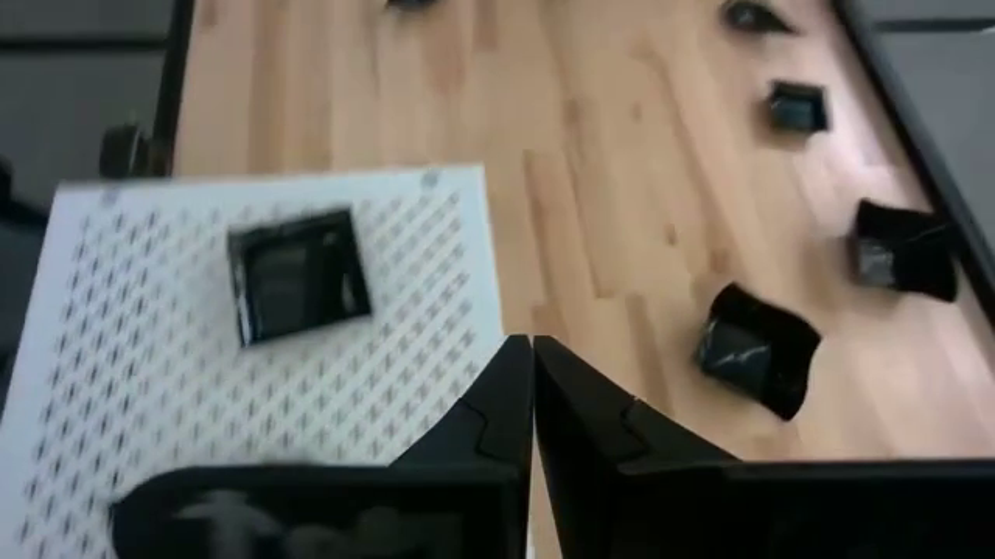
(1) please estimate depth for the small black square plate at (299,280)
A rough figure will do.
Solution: It's roughly 10 in from the lens.
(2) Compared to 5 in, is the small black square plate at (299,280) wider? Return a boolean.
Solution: false
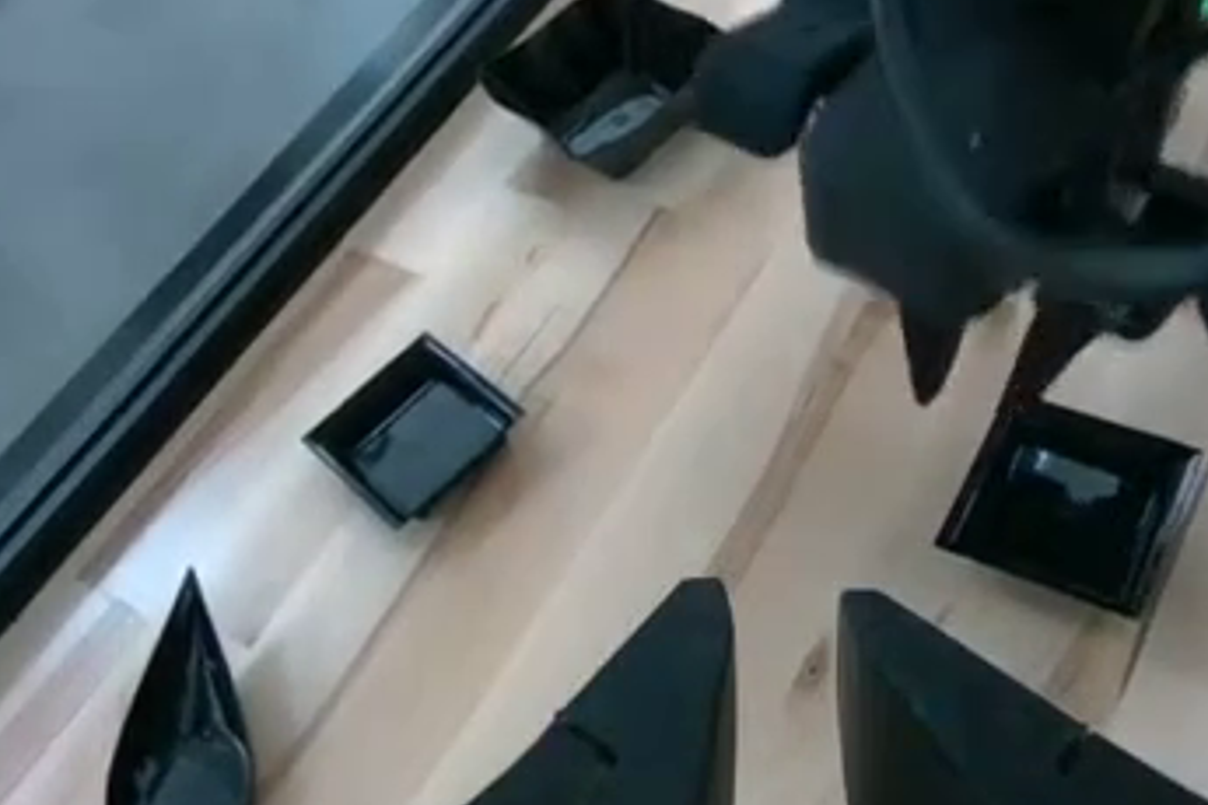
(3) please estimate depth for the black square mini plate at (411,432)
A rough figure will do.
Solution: It's roughly 17 in from the lens.
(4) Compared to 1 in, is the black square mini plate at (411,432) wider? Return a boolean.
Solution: true
